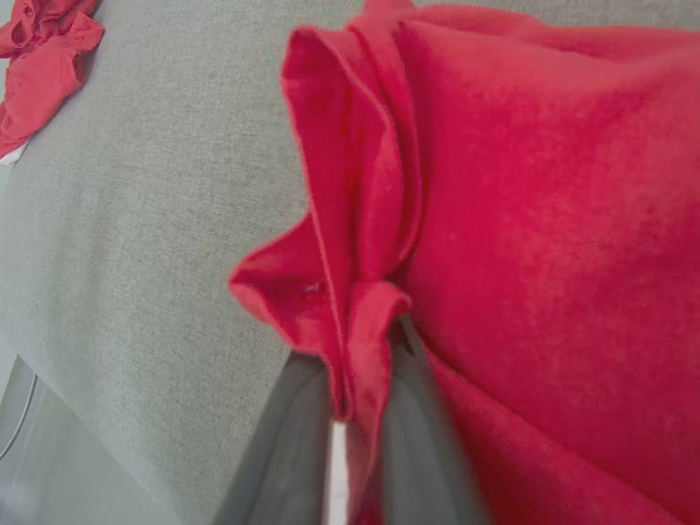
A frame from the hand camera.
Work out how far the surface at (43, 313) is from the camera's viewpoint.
About 330 millimeters.

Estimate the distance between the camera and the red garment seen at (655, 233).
Close to 87 millimeters.

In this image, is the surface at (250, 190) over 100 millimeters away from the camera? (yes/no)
yes

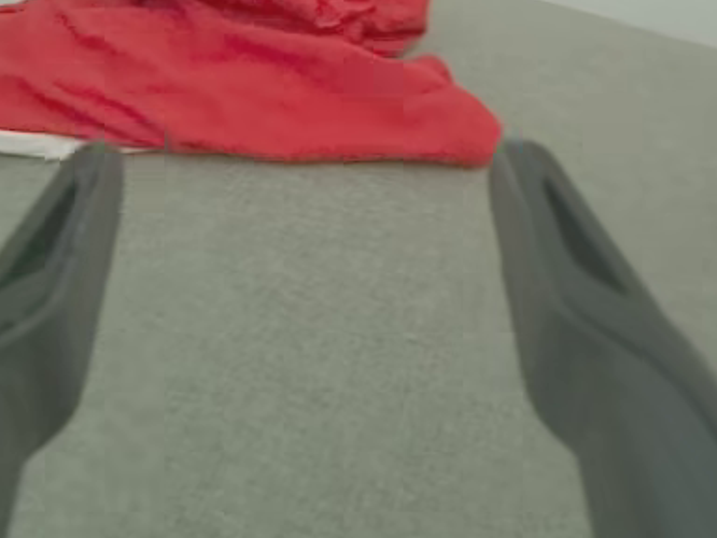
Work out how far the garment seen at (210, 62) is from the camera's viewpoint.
About 353 millimeters.

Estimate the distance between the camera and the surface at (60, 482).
Close to 240 millimeters.

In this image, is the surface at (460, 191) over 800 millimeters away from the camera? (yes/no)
no

